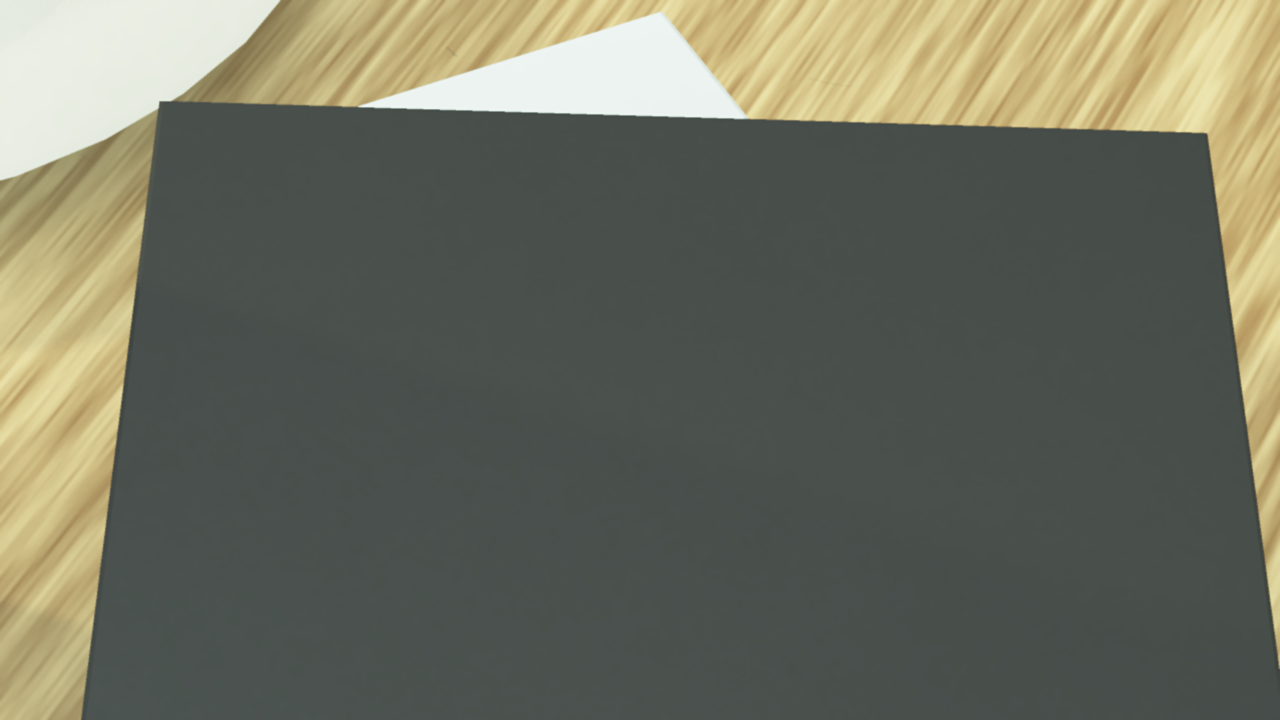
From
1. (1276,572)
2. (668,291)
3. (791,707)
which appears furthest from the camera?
(1276,572)

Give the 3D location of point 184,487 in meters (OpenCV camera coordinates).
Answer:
(-0.068, 0.019, 0.640)

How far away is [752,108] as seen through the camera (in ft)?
2.75

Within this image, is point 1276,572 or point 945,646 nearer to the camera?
point 945,646

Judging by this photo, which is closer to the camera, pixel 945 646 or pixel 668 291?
pixel 945 646

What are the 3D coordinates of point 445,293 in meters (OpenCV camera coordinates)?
(-0.030, -0.010, 0.672)

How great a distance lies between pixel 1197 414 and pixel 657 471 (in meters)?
0.08

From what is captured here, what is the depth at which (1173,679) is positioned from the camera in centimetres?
62.0

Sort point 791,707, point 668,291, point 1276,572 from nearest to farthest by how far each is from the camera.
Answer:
point 791,707 < point 668,291 < point 1276,572

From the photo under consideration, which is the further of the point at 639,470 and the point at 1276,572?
the point at 1276,572

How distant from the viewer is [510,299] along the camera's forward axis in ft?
2.20

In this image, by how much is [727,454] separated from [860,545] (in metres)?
0.03

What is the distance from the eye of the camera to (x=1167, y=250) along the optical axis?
0.69 meters

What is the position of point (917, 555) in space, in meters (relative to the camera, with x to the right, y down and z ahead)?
(0.041, 0.029, 0.636)

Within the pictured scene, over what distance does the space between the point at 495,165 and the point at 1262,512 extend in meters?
0.16

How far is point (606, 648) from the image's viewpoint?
620 mm

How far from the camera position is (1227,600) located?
2.072 feet

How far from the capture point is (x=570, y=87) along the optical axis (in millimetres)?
762

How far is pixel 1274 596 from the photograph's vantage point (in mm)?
750

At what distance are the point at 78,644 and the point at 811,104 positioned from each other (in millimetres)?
193

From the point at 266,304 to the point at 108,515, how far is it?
50 mm

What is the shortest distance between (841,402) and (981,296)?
33 millimetres

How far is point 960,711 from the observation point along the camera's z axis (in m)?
0.61
